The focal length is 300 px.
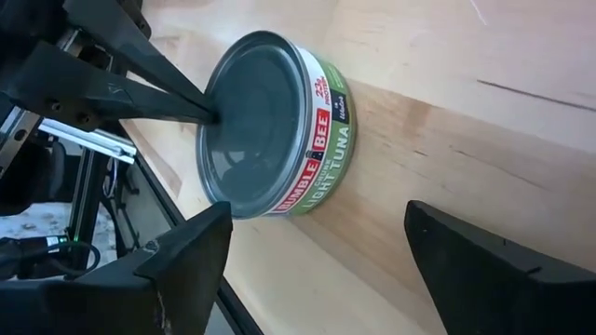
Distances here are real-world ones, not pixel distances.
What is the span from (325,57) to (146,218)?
0.851 ft

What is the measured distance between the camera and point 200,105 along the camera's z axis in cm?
15.6

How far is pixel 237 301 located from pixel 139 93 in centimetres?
13.2

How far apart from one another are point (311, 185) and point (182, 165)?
17.0 cm

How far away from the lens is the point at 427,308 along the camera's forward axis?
107 millimetres

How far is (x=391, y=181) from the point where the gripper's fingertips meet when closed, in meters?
0.033

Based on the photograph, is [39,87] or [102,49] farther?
[102,49]

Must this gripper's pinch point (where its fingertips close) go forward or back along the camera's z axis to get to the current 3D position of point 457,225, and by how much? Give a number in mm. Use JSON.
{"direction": "back", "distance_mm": 25}

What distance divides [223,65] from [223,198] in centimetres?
6.8

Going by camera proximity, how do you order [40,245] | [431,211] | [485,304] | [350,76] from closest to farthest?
1. [485,304]
2. [431,211]
3. [350,76]
4. [40,245]

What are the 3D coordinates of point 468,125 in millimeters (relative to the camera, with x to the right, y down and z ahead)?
(59, -14, 103)

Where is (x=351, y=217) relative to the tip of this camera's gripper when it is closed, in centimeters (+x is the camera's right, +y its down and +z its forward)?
(1.4, 0.4, 2.5)

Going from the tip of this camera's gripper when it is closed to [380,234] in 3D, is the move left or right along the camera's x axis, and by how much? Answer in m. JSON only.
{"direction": "right", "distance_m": 0.024}

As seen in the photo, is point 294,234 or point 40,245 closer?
point 294,234

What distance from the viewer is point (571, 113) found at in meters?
0.084

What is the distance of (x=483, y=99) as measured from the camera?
0.328ft

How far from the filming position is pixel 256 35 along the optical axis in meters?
0.137

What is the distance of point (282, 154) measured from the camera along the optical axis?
4.79 inches

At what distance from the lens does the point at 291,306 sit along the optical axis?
0.510 ft

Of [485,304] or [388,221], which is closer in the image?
[485,304]

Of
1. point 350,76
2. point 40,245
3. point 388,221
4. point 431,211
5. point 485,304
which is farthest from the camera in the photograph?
point 40,245

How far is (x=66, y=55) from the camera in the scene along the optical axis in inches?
5.32

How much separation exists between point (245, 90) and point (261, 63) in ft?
0.049

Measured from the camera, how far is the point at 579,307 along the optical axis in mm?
50

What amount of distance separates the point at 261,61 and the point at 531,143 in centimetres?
10.6

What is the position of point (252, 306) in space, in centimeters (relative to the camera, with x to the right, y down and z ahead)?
(-2.5, 8.3, 17.8)

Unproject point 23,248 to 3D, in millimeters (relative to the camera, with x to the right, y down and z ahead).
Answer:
(-391, 120, 430)
